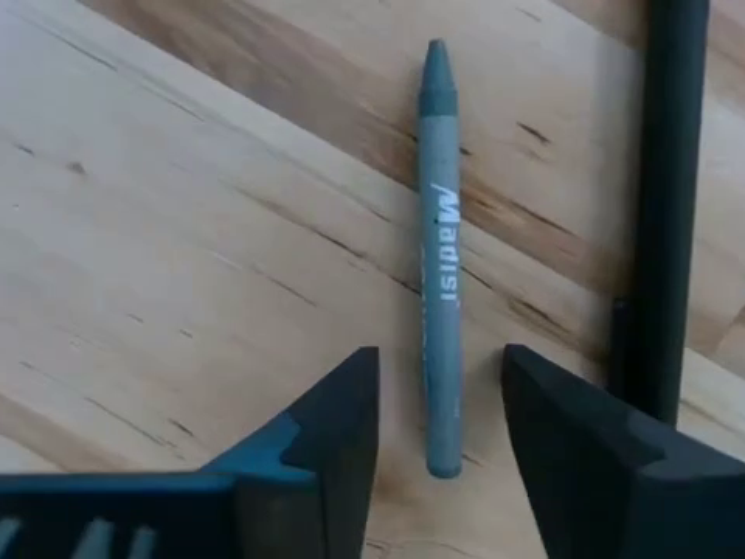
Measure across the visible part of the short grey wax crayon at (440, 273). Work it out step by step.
Actual span ~ 8.6 cm
Endpoints: (436, 41), (444, 477)
Apparent span = sqrt((444 - 436)**2 + (477 - 41)**2) = 436 px
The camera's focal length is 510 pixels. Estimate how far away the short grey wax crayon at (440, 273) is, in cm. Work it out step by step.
Distance from the camera = focal length * actual span / apparent span = 510 * 8.6 / 436 = 10.1 cm
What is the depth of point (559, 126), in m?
0.10
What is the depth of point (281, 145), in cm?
10.1
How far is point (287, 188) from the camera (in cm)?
10.3
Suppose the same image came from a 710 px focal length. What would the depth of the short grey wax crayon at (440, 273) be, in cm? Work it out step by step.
Distance from the camera = focal length * actual span / apparent span = 710 * 8.6 / 436 = 14.0 cm
